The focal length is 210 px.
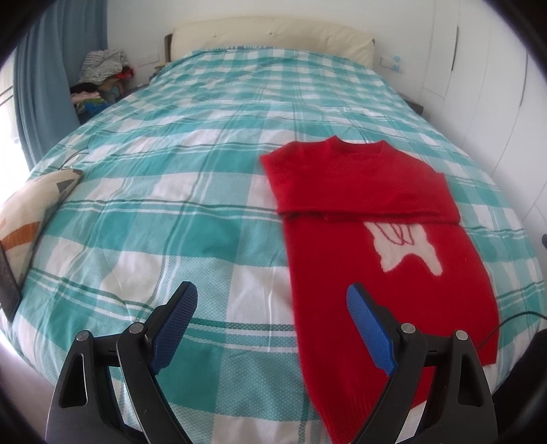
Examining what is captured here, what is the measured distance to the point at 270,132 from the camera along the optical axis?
0.453m

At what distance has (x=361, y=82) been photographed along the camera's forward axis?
1.063 meters

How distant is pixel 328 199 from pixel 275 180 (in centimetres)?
9.0

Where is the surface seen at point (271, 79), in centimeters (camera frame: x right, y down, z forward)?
(0.4, -82.4, 97.3)

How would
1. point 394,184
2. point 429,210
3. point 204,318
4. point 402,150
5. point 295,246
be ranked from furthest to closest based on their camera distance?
point 402,150 > point 394,184 > point 429,210 > point 295,246 > point 204,318

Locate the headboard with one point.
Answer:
(273, 37)

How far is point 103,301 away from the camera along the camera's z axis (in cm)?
18.7

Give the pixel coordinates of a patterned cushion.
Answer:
(30,212)

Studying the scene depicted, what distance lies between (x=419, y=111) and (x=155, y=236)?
6.492ft

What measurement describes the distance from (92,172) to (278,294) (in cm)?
53.1

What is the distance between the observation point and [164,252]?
246 millimetres

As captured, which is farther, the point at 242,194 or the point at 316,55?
the point at 316,55

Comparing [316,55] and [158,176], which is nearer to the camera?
[158,176]

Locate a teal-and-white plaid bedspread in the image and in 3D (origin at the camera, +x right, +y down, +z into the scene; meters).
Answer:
(191, 191), at (-0.129, -0.059, 0.325)

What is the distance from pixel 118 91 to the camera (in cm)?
130.9

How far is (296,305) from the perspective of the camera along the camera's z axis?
204 mm

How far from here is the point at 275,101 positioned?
2.229 feet

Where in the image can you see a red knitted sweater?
(386, 246)

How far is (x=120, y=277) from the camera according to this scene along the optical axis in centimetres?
21.9

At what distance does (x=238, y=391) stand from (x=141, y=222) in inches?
10.40

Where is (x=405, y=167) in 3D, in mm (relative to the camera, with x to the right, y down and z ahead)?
(299, -134, 389)
